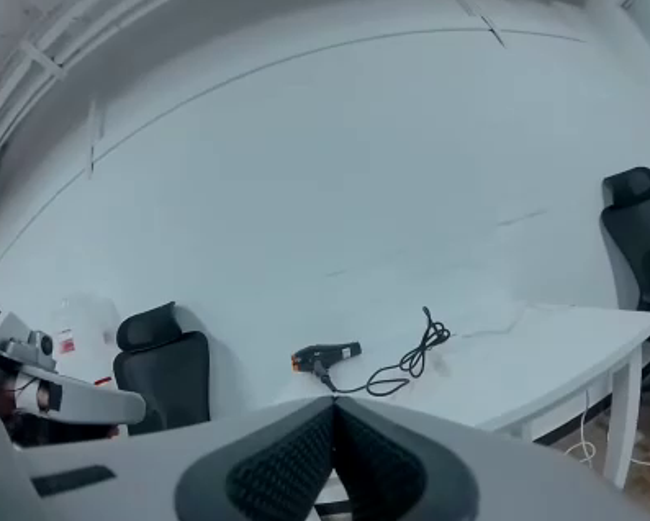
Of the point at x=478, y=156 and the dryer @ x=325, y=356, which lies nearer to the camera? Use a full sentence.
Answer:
Depth-wise, of the point at x=478, y=156 and the dryer @ x=325, y=356, the nearer is the dryer @ x=325, y=356.
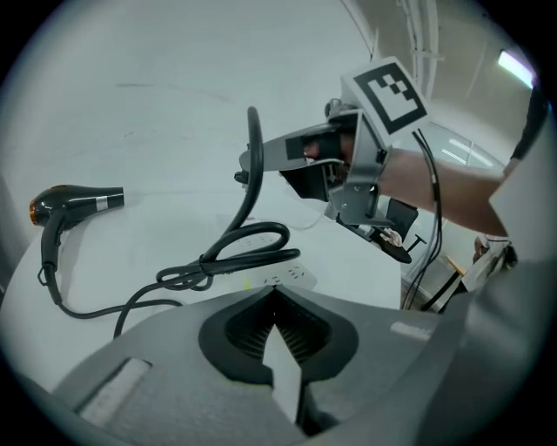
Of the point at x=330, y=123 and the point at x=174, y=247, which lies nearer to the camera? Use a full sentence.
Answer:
Depth-wise, of the point at x=330, y=123 and the point at x=174, y=247, the nearer is the point at x=330, y=123.
